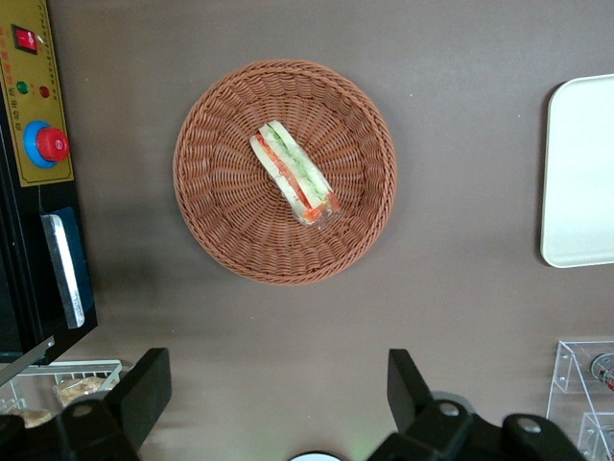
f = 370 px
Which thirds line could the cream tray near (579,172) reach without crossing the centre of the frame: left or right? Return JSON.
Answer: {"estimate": "right"}
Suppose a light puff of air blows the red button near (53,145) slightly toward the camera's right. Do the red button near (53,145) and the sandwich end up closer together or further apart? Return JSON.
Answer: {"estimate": "closer together"}
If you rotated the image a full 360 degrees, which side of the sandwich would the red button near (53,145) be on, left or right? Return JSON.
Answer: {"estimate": "left"}
